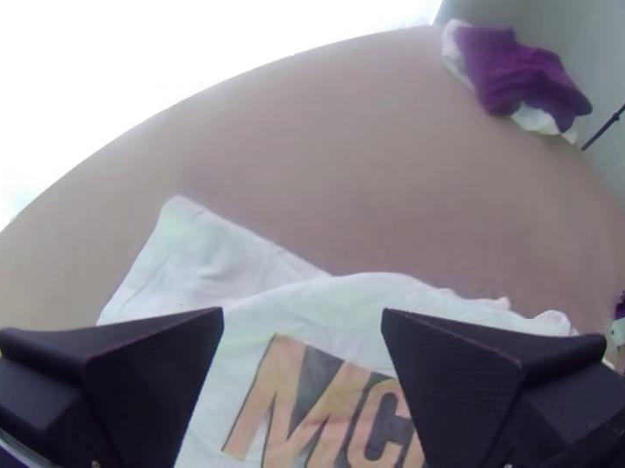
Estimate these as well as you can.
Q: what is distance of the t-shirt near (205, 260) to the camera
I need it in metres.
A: around 0.234 metres
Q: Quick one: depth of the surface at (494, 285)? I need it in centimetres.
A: around 28.0 centimetres
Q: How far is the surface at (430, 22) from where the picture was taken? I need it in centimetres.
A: around 78.8 centimetres
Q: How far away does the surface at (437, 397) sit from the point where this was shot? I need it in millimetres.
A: around 71 millimetres
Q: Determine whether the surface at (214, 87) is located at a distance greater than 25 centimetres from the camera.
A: yes
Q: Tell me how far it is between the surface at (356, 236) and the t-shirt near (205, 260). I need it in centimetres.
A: around 14.1 centimetres
